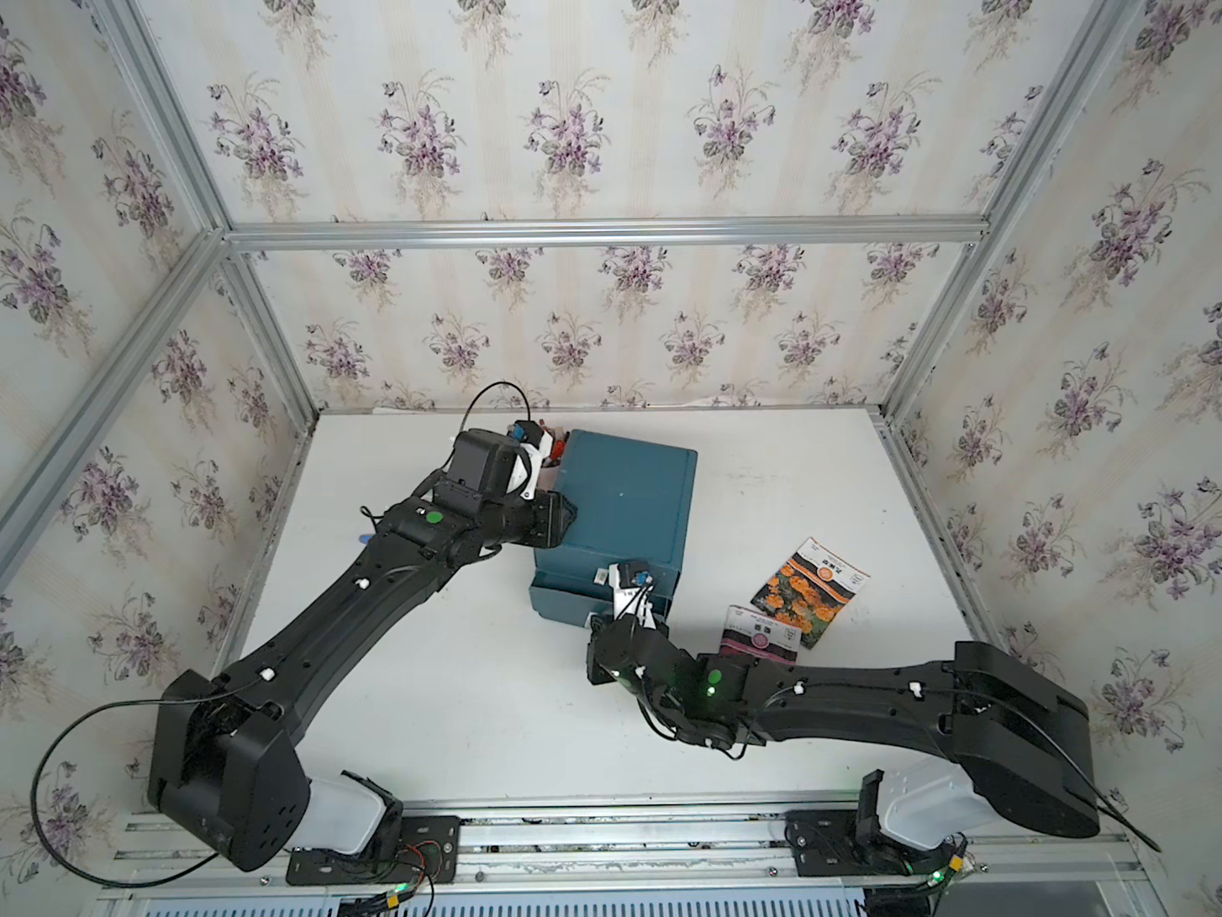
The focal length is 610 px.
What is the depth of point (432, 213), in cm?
96.1
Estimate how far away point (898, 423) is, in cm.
127.0
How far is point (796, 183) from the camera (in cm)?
94.3
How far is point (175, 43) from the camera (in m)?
0.780
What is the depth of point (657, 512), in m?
0.801
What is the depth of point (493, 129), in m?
0.873
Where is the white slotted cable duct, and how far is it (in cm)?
(825, 907), 71.4 cm
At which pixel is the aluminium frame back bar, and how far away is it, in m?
(483, 229), 0.969 m
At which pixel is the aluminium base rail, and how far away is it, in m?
(588, 843), 0.764 m
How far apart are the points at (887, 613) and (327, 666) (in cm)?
81.6
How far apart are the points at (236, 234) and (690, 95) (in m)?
0.706
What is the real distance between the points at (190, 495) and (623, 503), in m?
0.639
